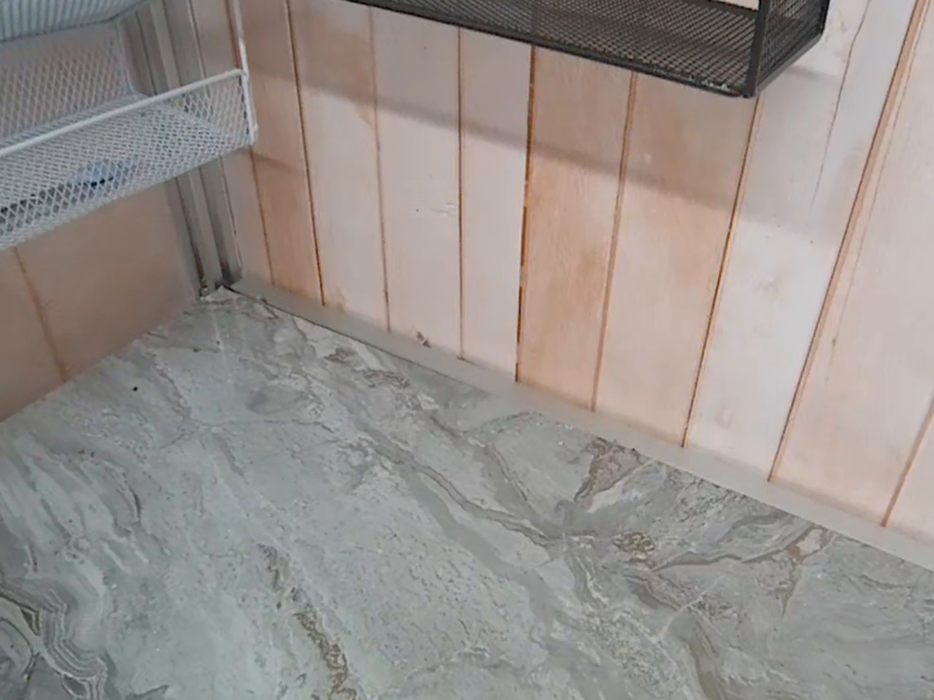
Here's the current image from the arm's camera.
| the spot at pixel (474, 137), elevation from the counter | 147 mm |
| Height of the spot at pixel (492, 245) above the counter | 79 mm |
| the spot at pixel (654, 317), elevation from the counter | 68 mm |
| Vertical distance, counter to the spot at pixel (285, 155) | 94 mm |
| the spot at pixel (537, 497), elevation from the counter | 0 mm |
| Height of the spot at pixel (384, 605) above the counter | 0 mm |
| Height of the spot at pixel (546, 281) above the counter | 67 mm |
